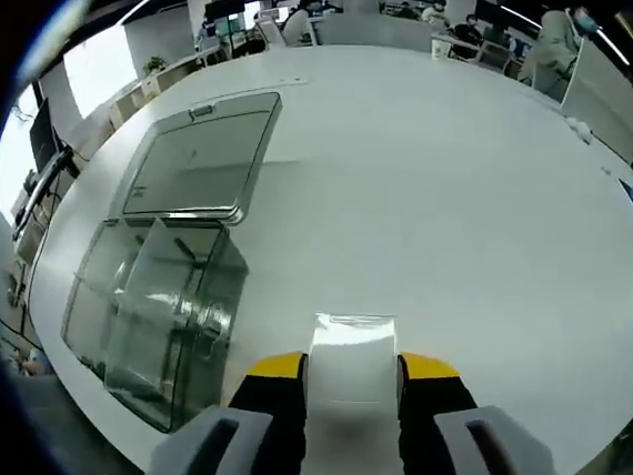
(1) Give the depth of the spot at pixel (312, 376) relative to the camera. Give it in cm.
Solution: Estimated at 10.9 centimeters.
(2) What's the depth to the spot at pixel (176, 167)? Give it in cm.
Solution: The depth is 16.4 centimeters.
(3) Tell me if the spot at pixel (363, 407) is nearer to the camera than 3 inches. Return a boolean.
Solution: false
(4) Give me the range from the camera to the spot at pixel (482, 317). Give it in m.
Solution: Roughly 0.116 meters from the viewpoint.
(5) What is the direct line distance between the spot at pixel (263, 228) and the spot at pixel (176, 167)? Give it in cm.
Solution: I get 9.5 centimeters.
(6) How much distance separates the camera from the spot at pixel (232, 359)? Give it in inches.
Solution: The depth is 4.8 inches.
